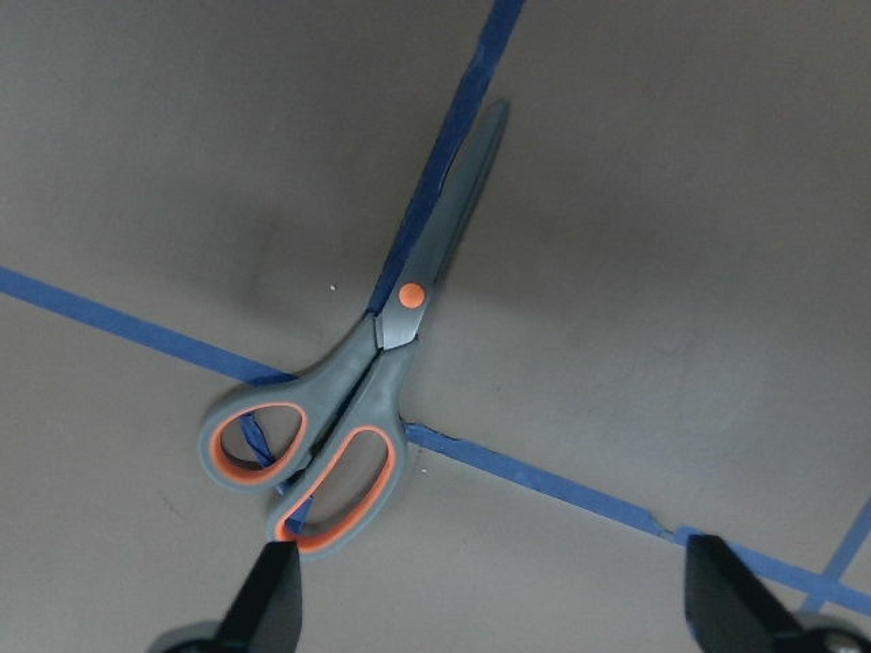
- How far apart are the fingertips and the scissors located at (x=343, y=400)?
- around 3.8 inches
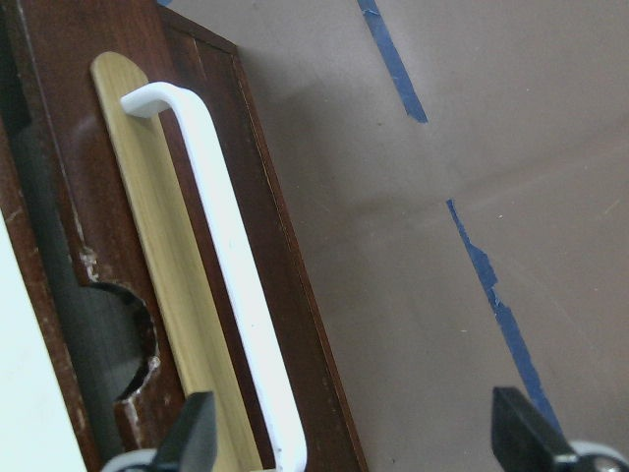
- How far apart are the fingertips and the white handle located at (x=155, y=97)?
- around 5.3 inches
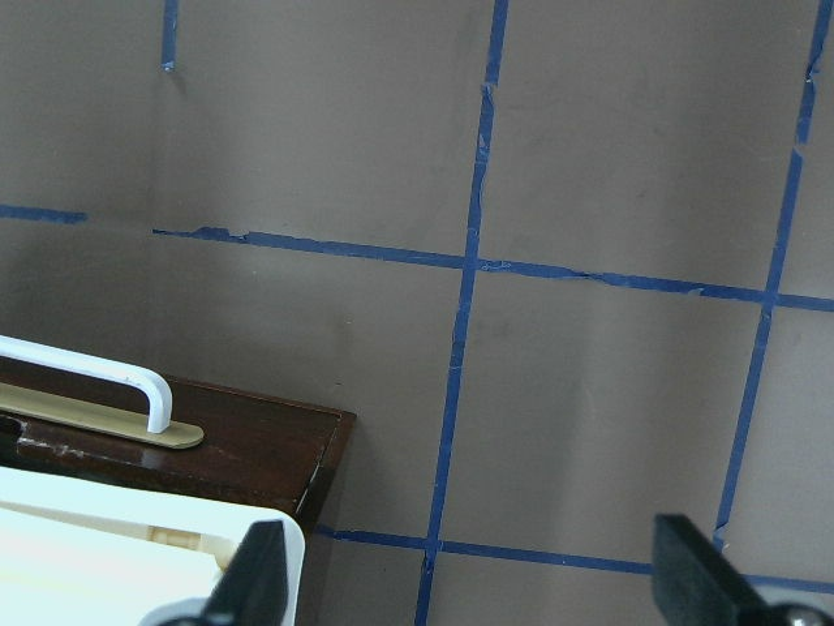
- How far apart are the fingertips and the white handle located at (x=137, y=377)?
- around 9.1 inches
